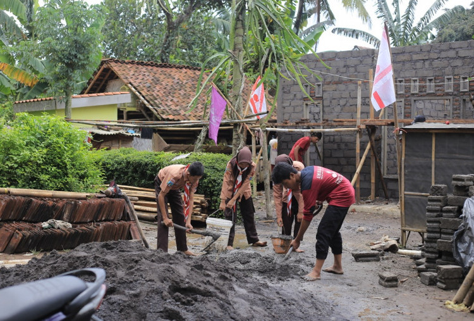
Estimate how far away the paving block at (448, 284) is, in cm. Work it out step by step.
Endpoints: (436, 285), (460, 284)
Real size ≈ 29.0 cm
Size in the image = √((460 - 436)² + (285 - 284)²) = 24 px
Focal length ≈ 510 px
Distance from the camera = focal length · real size / size in the image = 510 · 29.0 / 24 = 616.2 cm
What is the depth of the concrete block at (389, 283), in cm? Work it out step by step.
Endpoints: (378, 282), (398, 285)
Real size ≈ 25.0 cm
Size in the image = √((398 - 378)² + (285 - 282)²) = 20 px
Distance from the camera = focal length · real size / size in the image = 510 · 25.0 / 20 = 637.5 cm
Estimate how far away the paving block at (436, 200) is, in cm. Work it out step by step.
Endpoints: (427, 201), (447, 201)
Real size ≈ 28.0 cm
Size in the image = 447 - 427 = 20 px
Distance from the camera = focal length · real size / size in the image = 510 · 28.0 / 20 = 714.0 cm
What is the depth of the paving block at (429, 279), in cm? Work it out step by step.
Endpoints: (419, 278), (437, 278)
Real size ≈ 21.9 cm
Size in the image = 437 - 419 = 18 px
Distance from the camera = focal length · real size / size in the image = 510 · 21.9 / 18 = 620.5 cm
